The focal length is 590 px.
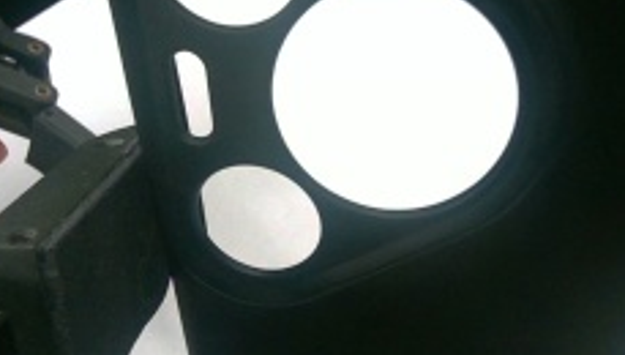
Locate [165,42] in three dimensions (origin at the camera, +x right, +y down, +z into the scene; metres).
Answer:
(-0.019, -0.017, 0.078)

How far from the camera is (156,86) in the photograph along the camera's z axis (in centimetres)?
8.1

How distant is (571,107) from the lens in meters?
0.069

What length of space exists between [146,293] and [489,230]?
5.0 cm

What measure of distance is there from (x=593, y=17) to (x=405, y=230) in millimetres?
36

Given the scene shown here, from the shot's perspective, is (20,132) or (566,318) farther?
(20,132)

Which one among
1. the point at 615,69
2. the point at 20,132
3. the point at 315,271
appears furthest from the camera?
the point at 20,132

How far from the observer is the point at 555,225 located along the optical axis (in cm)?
7.6

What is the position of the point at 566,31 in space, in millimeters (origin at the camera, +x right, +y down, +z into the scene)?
(29, -17, 65)

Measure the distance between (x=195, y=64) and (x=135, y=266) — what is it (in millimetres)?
301

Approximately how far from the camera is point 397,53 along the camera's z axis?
12.34 inches

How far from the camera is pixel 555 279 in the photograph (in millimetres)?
80

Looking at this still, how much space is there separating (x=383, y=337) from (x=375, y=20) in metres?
0.272

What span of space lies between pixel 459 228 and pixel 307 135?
223 mm

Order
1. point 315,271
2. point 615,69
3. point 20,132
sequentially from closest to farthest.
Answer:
point 615,69, point 315,271, point 20,132

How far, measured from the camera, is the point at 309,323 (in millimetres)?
90

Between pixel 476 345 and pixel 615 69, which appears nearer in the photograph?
pixel 615 69

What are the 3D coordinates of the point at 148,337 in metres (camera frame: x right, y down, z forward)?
(-0.069, 0.068, 0.261)

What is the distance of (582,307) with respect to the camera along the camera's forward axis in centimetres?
8.2

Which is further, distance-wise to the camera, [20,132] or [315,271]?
[20,132]

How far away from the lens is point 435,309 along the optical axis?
86 millimetres

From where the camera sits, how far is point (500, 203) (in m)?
0.077
